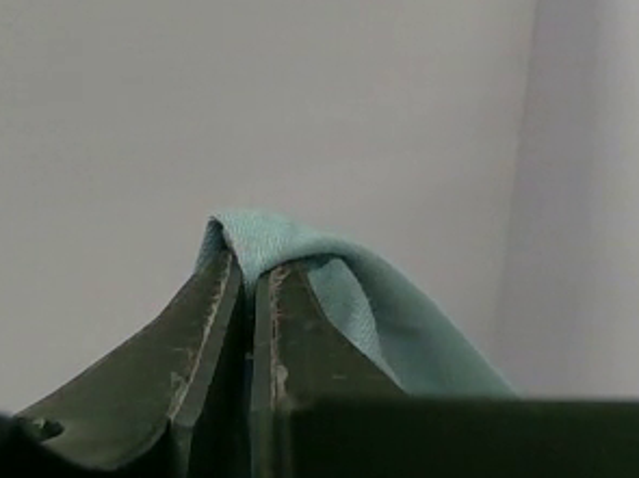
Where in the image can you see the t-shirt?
[345, 301]

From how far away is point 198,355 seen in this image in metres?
0.096

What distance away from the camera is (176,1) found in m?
0.749

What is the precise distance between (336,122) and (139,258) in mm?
260

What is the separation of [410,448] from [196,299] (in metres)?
0.084

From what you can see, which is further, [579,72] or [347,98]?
[579,72]

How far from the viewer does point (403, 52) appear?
94.2 centimetres

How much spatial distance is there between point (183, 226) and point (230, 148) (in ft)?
0.296

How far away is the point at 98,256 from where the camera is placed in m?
0.779

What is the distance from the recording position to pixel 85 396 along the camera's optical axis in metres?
0.084

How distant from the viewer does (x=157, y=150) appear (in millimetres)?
785

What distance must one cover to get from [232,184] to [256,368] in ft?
2.511

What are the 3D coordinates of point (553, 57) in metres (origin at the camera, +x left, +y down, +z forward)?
(-0.291, -0.227, 1.053)

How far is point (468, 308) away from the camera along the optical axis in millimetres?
1164

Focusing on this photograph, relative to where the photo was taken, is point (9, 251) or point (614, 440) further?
point (9, 251)

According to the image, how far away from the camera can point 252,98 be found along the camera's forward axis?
2.735 ft

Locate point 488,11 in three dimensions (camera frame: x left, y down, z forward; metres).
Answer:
(-0.201, -0.272, 1.001)
